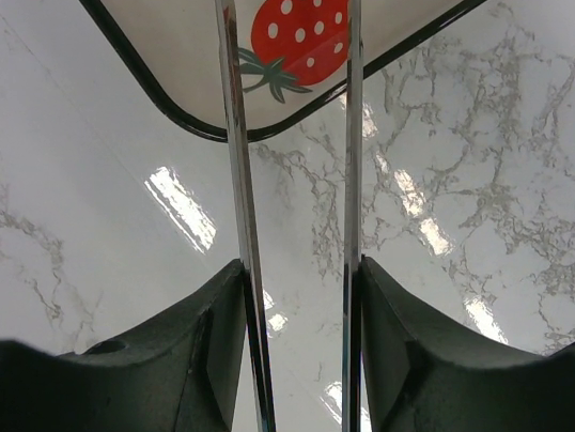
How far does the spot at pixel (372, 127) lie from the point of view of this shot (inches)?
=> 8.3 in.
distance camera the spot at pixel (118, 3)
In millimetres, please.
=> 184 mm.
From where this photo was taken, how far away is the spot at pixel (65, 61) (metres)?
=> 0.196 m.
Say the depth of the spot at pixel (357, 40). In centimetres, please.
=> 19.1 cm.
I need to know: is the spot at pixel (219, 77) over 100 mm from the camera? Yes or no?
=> Yes.
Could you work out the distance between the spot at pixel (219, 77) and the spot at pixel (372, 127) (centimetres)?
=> 7.9 cm.
